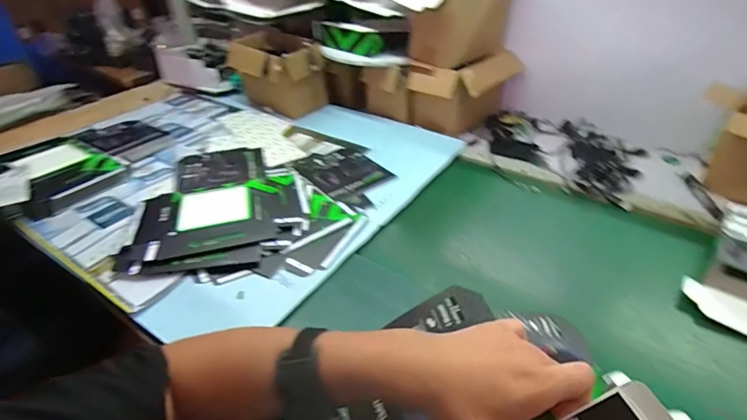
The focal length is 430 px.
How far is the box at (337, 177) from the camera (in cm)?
92.5
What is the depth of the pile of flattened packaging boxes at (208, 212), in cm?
84.0
